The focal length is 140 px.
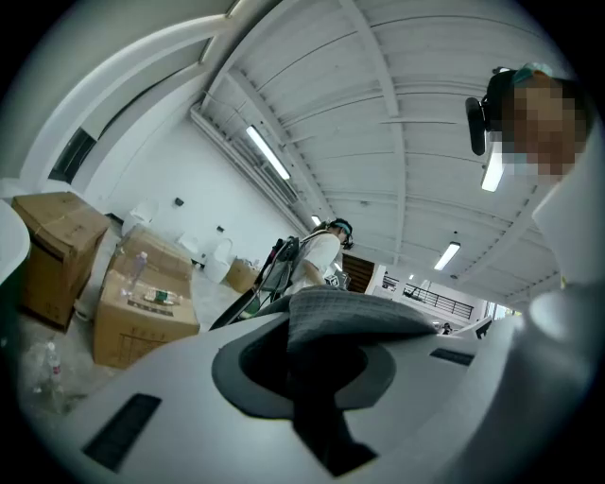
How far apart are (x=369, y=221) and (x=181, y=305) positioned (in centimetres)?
345.2

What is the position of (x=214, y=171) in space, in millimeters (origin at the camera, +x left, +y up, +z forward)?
(1842, 1557, 2681)

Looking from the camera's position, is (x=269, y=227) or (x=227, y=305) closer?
(x=227, y=305)

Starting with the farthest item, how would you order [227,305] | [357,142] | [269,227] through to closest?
[269,227] → [227,305] → [357,142]

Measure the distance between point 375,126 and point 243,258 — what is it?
3.85 metres

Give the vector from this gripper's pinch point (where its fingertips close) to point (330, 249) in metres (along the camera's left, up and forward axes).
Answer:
(-0.191, 0.011, 0.758)

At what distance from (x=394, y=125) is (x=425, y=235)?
7.472 ft

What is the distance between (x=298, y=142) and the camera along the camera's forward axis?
2123mm

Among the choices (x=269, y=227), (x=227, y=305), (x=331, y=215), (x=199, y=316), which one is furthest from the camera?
(x=269, y=227)

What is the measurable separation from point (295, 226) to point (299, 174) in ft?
7.14

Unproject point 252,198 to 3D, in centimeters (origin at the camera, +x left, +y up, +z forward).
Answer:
(118.1, 113.4, 354.6)

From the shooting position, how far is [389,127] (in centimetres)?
120.4

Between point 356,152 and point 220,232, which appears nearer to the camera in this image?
point 356,152

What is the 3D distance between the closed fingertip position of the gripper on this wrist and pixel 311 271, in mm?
718

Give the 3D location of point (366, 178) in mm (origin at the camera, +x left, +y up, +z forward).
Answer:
(-1126, 1063, 2111)

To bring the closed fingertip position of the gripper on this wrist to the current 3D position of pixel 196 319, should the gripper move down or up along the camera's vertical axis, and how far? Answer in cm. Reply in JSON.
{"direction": "down", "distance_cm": 40.1}

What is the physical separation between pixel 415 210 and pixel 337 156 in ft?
5.24

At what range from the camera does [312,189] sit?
2.82 meters

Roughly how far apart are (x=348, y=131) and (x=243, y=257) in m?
3.57

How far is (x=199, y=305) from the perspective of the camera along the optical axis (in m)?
1.53

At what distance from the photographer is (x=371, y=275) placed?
14.369ft

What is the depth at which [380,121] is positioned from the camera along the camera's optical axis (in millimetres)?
1103

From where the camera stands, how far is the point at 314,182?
110.44 inches

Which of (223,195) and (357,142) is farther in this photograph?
(223,195)

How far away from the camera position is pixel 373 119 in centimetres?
120.0

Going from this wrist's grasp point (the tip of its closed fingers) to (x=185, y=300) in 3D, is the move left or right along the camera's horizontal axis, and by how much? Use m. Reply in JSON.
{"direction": "left", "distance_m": 0.749}

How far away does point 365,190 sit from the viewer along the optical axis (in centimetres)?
236.6
